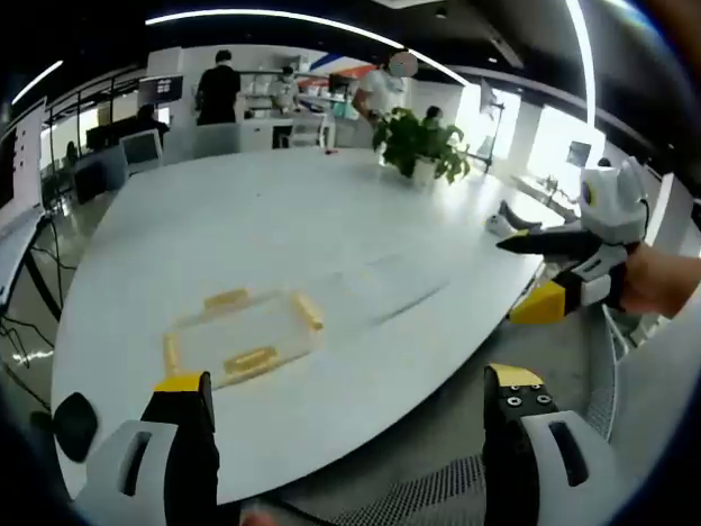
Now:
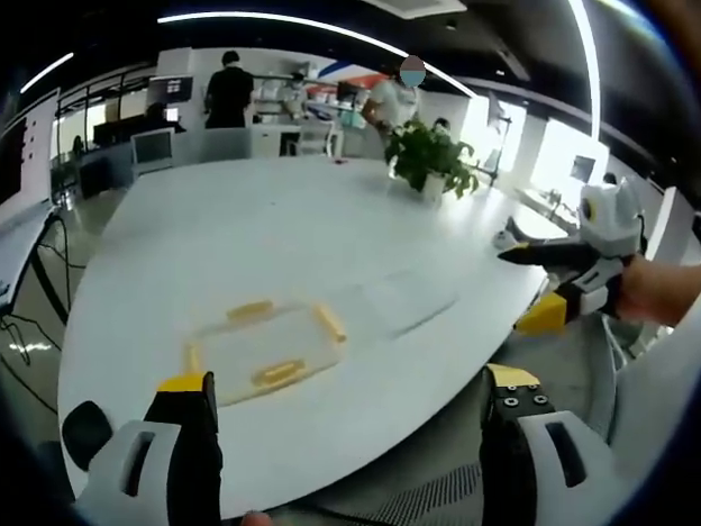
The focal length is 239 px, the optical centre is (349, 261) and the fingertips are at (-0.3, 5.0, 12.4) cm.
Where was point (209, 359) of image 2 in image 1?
[186, 349]
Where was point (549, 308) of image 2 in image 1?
[547, 297]
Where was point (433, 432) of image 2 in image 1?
[416, 422]
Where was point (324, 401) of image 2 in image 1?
[297, 390]
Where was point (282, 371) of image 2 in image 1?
[253, 358]
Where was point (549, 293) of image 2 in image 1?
[547, 281]
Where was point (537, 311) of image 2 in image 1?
[533, 301]
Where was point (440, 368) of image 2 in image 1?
[425, 355]
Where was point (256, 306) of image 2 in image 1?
[231, 295]
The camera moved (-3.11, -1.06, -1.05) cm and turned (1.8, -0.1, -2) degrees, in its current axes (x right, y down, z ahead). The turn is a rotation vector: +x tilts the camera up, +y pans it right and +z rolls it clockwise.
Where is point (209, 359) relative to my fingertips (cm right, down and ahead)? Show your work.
Match in image 1: (186, 349)
Lens distortion: too large to triangulate
Depth by eye ≈ 23.4 cm
Right of the camera ≈ -16.8 cm
Down from the camera ≈ 11.8 cm
Offset = (right, down, depth) - fingertips = (-16.8, 11.8, 23.4) - (-0.3, 5.0, 12.4) = (-16.5, 6.8, 11.0) cm
Would closing now pinch that exact spot? no
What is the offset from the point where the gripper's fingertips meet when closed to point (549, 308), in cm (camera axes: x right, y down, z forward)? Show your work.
Match in image 1: (547, 297)
Lens distortion: too large to triangulate
Depth by eye ≈ 15.2 cm
Right of the camera ≈ 17.7 cm
Down from the camera ≈ 4.2 cm
Offset = (right, down, depth) - fingertips = (17.7, 4.2, 15.2) - (-0.3, 5.0, 12.4) = (18.0, -0.8, 2.8) cm
Would closing now pinch that exact spot? no
